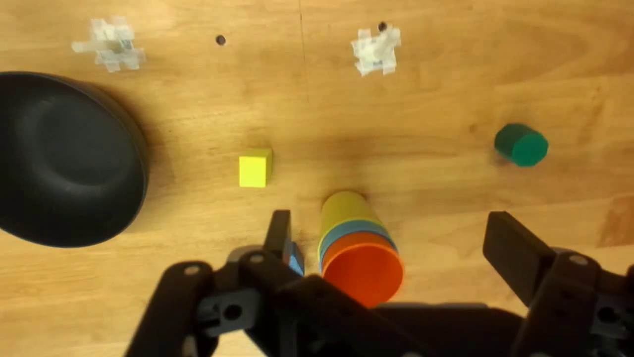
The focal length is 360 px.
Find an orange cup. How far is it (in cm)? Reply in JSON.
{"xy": [364, 269], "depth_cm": 35.7}
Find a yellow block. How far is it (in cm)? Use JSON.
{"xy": [256, 160], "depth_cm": 37.7}
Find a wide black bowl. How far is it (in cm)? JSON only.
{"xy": [73, 149], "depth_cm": 38.7}
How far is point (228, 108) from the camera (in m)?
0.383
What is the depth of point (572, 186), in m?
0.449
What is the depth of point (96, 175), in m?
0.400
